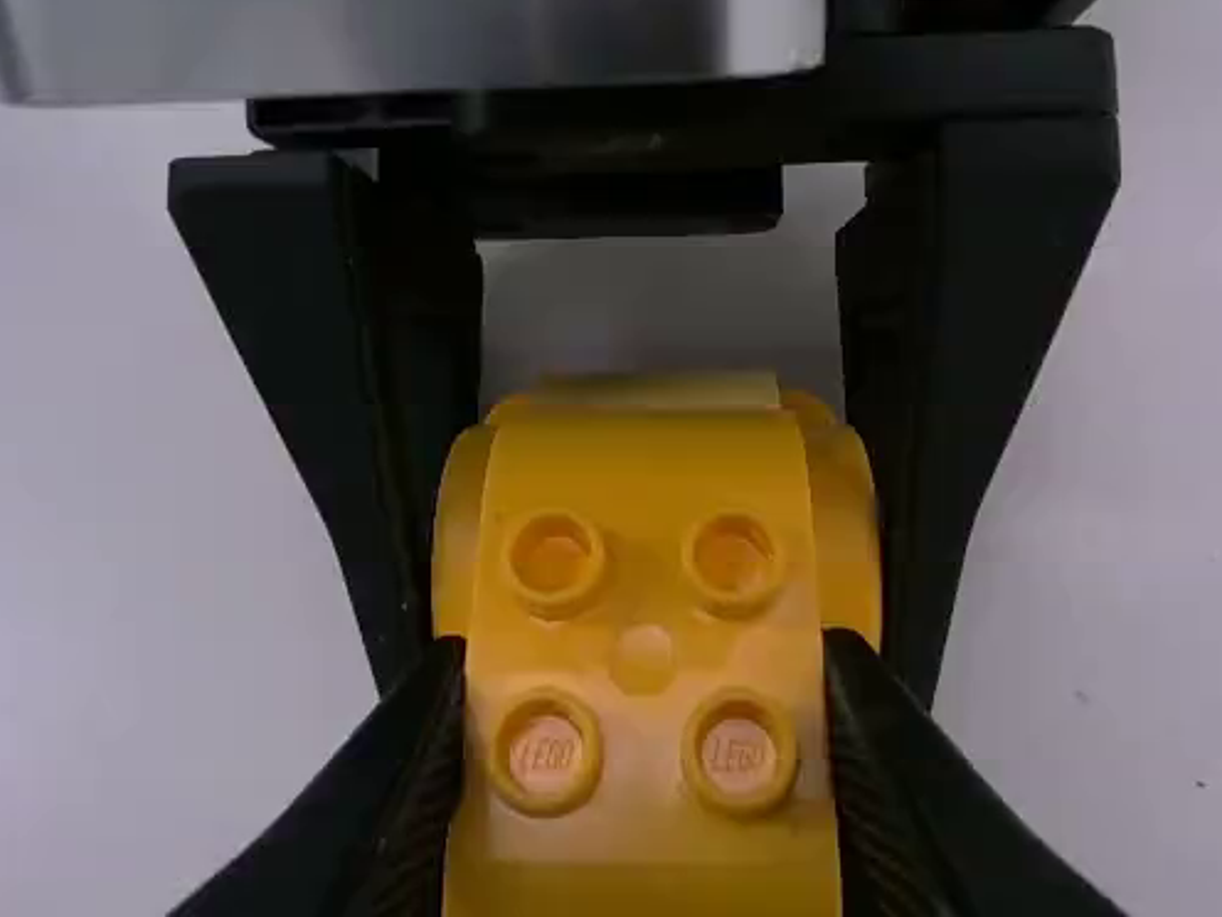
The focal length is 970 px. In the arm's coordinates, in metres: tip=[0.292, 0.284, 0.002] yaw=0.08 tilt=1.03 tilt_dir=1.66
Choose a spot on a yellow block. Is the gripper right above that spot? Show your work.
Yellow block: at (651, 553)
Going straight down, the gripper lands at: (658, 691)
Error right in the image ≈ 0.000 m
Error up in the image ≈ 0.009 m
Image right, in the arm's axes = (cos(yaw), sin(yaw)) = (cos(0.08), sin(0.08)) = (0.997, 0.080)
Image up, in the arm's axes = (-sin(yaw), cos(yaw)) = (-0.080, 0.997)
Move = error right × image right + error up × image up = 0.000 × (0.997, 0.080) + 0.009 × (-0.080, 0.997) = (-0.001, 0.009) m
Target = tip + move = (0.292, 0.284) + (-0.001, 0.009) = (0.291, 0.293) m
Length of the move = √((-0.001)² + 0.009²) = 0.009 m
Lined up (within 0.02 m)? 0.009 < 0.02, so yes
